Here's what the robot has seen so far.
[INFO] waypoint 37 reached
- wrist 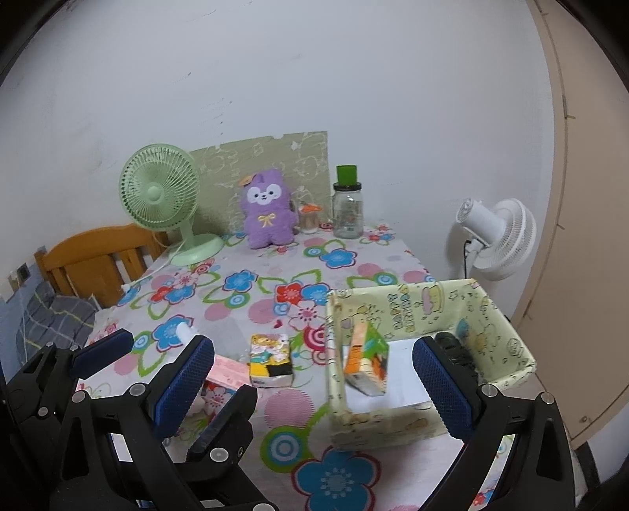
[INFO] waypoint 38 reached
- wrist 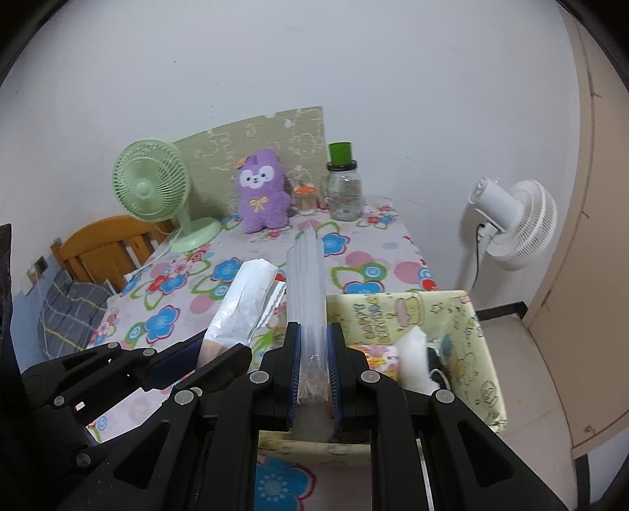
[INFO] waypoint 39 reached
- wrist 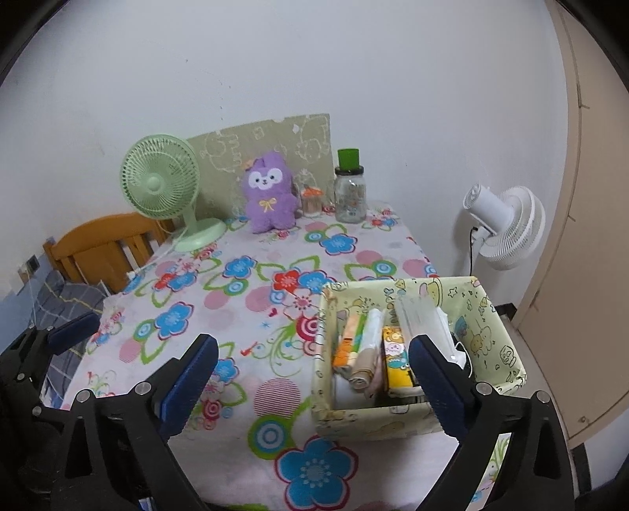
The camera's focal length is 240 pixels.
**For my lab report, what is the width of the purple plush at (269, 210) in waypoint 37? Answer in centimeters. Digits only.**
13.1

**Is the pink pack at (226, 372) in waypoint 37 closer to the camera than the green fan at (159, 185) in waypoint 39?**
yes

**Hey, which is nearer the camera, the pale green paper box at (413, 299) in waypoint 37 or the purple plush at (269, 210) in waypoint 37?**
pale green paper box

